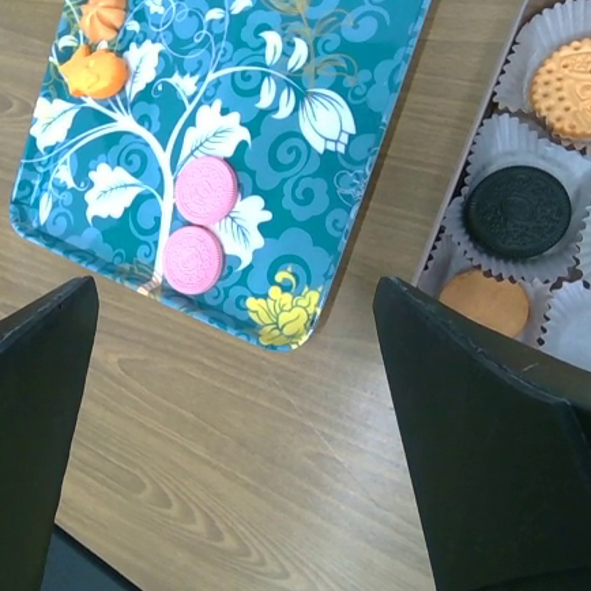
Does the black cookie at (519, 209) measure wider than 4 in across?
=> nope
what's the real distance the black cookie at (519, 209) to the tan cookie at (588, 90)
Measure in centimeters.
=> 6.3
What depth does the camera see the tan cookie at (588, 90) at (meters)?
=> 0.250
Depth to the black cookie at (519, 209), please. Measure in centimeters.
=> 26.1
